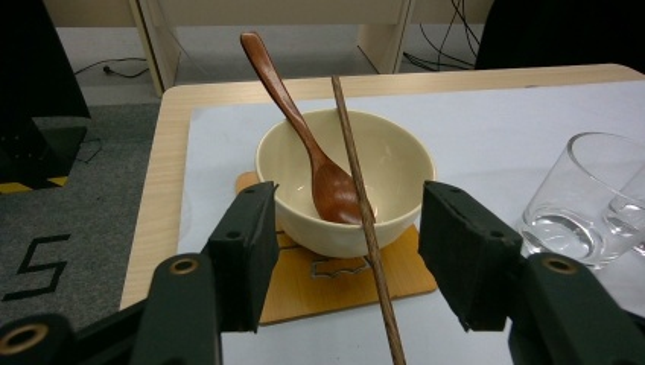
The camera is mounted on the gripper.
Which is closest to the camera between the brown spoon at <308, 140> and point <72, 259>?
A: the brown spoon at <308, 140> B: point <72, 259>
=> A
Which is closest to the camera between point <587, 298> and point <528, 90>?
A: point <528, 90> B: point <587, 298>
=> B
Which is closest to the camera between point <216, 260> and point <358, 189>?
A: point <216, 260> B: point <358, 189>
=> A
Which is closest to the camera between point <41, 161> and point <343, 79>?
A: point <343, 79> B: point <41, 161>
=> A
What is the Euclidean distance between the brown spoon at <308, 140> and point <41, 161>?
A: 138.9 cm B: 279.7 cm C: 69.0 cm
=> A
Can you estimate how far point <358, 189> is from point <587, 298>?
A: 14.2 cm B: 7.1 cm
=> A
